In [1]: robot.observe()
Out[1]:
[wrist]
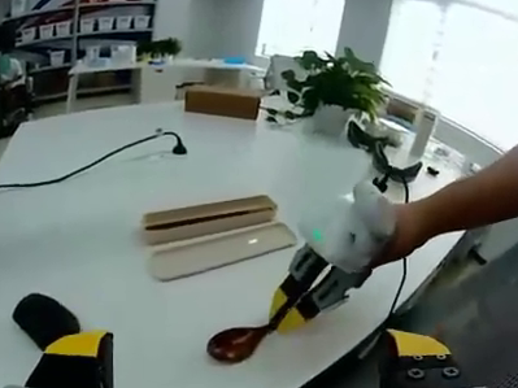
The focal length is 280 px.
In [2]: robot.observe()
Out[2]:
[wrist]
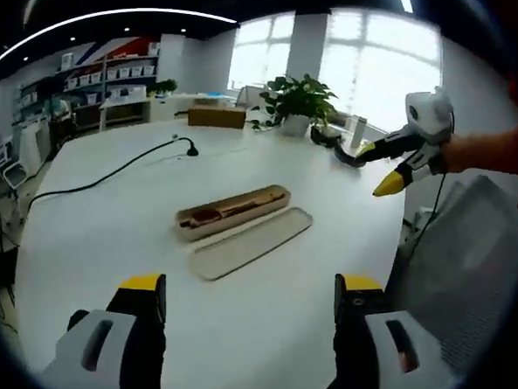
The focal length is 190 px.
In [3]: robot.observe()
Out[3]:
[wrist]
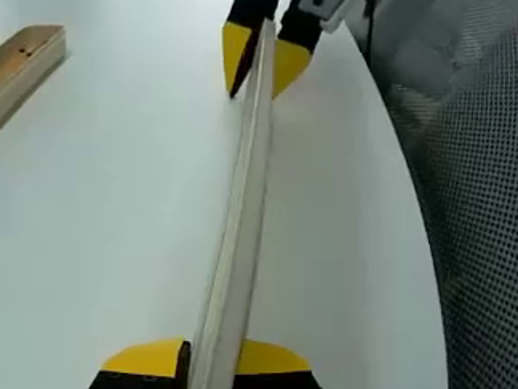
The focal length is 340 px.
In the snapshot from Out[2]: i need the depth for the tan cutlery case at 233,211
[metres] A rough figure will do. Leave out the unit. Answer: 0.3
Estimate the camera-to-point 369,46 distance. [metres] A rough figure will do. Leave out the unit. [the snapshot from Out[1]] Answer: 2.6
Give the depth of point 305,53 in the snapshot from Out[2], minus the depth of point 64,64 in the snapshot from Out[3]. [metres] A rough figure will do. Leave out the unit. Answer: 2.1
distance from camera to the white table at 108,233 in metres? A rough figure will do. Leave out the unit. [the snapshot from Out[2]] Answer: 0.2
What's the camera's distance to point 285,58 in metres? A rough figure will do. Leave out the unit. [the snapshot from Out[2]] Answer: 2.8
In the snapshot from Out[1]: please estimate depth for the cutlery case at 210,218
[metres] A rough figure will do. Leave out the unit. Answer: 0.5
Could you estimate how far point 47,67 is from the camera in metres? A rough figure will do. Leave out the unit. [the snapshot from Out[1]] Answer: 4.0
